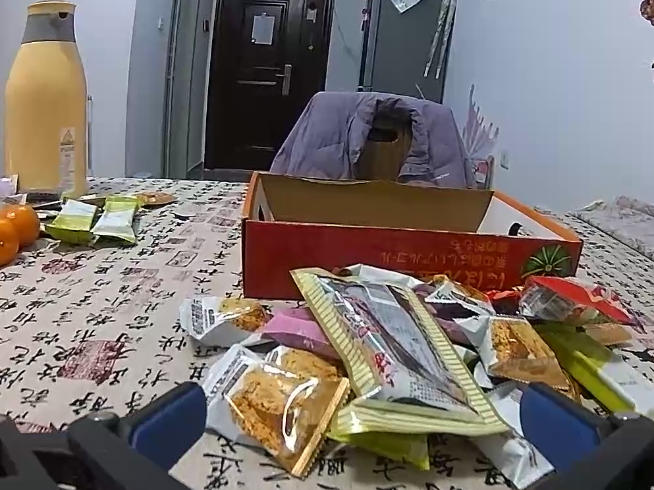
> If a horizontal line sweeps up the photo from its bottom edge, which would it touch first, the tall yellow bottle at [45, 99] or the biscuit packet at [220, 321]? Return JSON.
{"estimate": "the biscuit packet"}
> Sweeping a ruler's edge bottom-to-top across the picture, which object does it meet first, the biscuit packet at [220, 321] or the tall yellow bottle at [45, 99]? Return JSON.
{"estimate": "the biscuit packet"}
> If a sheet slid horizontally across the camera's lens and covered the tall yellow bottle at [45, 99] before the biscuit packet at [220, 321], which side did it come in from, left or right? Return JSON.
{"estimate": "left"}
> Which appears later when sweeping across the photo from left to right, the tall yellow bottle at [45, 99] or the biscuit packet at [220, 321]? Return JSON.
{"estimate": "the biscuit packet"}
